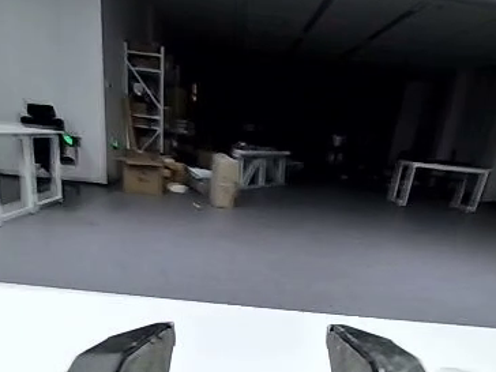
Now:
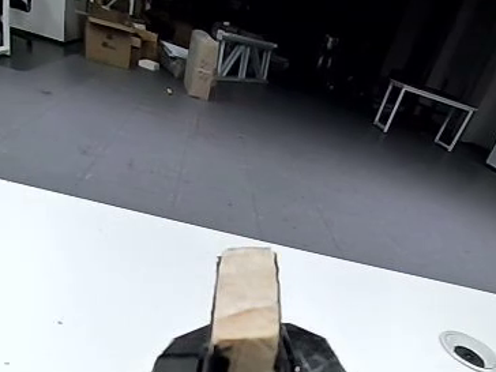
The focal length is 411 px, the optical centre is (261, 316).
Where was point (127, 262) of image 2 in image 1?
hidden
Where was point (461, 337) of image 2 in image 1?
out of view
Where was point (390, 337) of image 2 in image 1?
out of view
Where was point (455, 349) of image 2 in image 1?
out of view
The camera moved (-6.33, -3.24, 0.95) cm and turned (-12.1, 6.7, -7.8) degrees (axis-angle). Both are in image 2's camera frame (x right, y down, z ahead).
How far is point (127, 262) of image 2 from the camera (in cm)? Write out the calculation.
In image 1: hidden, so can't triangulate
Depth ≈ 34.9 cm
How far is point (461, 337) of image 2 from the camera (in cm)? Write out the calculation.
In image 1: out of view, so can't triangulate
Depth ≈ 41.0 cm
